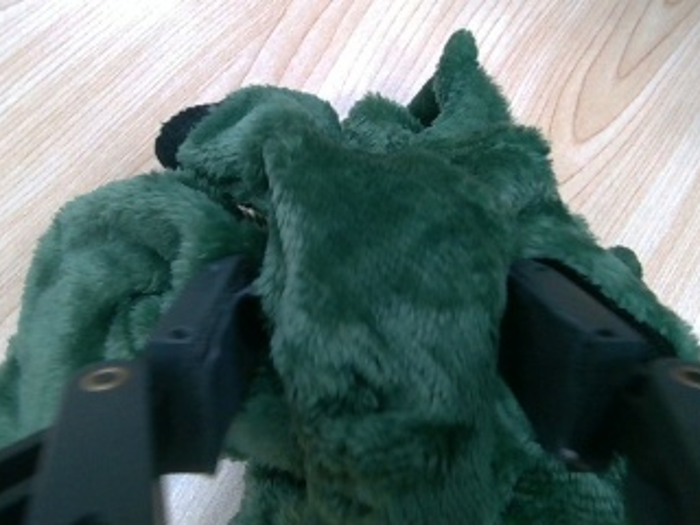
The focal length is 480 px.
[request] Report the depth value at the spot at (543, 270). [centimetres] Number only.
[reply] 9.0
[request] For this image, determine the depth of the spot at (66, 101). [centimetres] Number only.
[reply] 17.8
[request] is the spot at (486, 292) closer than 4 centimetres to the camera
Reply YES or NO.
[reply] NO.
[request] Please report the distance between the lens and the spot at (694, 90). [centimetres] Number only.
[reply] 20.9
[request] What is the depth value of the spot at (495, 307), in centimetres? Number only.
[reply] 8.2
